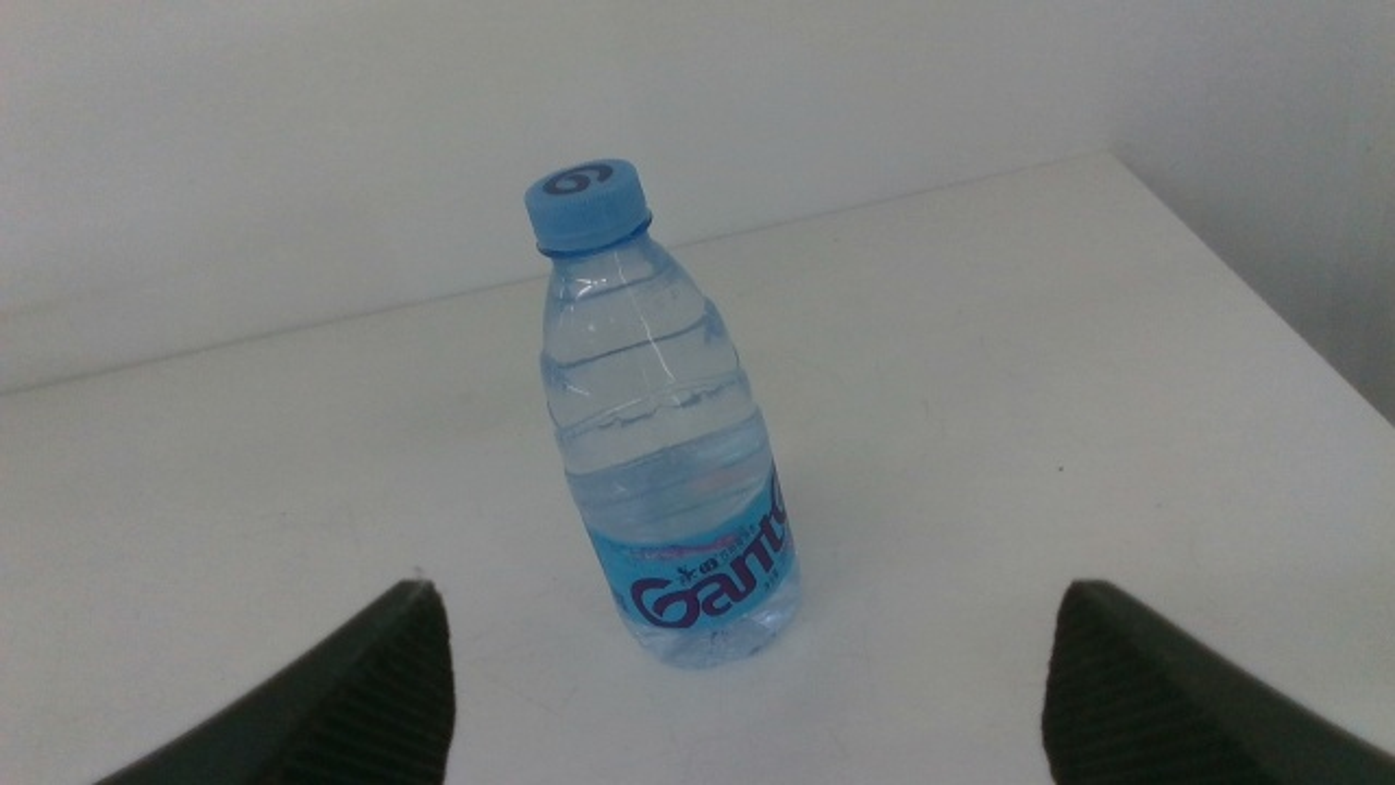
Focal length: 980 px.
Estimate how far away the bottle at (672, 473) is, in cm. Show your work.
Physical size ≈ 16.2 cm
Endpoints: (584, 164), (725, 659)
Size in the image = sqrt((725 - 584)^2 + (659 - 164)^2) = 515 px
Depth = focal length * physical size / size in the image = 980 * 16.2 / 515 = 30.8 cm
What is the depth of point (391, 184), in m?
0.619
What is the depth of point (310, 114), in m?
0.593
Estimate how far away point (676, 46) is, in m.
0.576
